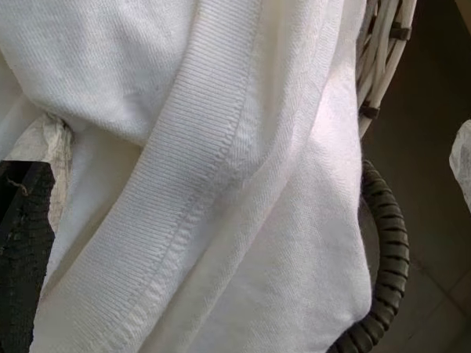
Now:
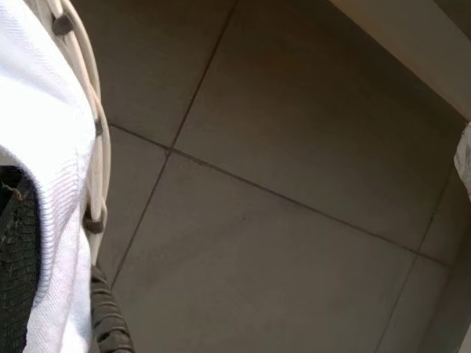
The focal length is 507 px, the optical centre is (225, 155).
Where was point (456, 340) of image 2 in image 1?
out of view
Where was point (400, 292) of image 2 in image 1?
[420, 325]
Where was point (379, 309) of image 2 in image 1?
[399, 333]
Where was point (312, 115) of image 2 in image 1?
[410, 129]
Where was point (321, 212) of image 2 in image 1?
hidden
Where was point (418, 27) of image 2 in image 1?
out of view
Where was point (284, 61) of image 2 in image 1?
[406, 71]
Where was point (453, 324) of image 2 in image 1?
out of view
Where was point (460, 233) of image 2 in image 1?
out of view
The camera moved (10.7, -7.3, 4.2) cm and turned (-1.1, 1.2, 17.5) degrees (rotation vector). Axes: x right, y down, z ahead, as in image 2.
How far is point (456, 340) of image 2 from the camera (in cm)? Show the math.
In image 1: out of view, so can't triangulate
Depth by eye: about 100.6 cm
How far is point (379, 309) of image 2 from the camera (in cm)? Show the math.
In image 1: (399, 333)
Lens distortion: small
Without the rotation = (399, 333) rotated by (1.1, -1.2, -17.5) degrees = (430, 263)
Disparity in x = 430 - 379 = 51 px
Pixels from centre = 430 - 225 = 205 px
Depth = (focal length * move right - pixels from centre * move ahead) / disparity = (507 * 10.7 - 205 * 4.2) / 51 = (5424.9 - 861) / 51 = 4563.9 / 51 = 89.5 cm
